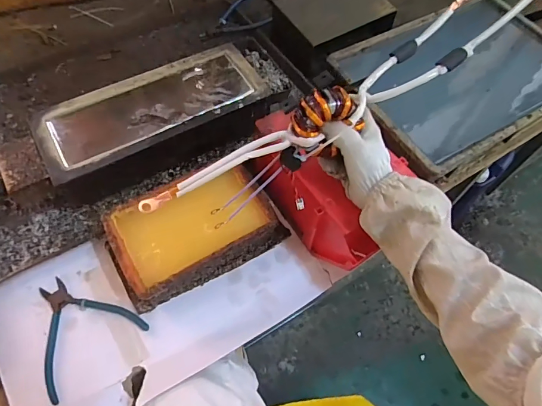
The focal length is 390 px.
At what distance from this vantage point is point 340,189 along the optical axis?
48.5cm

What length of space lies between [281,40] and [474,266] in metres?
0.60

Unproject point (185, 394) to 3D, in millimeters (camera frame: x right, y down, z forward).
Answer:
(-96, 216, 451)

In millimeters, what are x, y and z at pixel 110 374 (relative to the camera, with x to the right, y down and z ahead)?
(-194, 208, 484)

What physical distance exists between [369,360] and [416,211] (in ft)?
3.27

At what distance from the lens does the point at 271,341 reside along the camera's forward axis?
123.9 cm

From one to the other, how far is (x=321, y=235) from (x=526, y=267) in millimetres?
1324

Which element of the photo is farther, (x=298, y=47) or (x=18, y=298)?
(x=298, y=47)

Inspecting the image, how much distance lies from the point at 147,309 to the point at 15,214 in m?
0.25

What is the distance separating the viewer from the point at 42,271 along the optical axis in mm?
535

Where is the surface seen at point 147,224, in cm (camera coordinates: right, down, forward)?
(-16.4, 2.8, 52.0)

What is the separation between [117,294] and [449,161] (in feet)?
1.71

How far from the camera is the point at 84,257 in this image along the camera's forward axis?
55.0 centimetres

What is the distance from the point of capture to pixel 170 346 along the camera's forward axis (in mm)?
502

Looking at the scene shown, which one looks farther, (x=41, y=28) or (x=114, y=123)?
(x=41, y=28)

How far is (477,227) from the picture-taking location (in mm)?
1498

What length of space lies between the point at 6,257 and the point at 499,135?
2.490ft

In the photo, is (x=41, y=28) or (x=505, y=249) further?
(x=505, y=249)

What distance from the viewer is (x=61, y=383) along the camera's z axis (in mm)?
474

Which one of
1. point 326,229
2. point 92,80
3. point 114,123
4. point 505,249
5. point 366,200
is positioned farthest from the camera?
point 505,249

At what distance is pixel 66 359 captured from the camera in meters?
0.49

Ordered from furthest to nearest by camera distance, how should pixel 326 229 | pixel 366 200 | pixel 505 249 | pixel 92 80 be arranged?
pixel 505 249 → pixel 92 80 → pixel 326 229 → pixel 366 200

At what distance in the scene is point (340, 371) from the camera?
4.110 ft
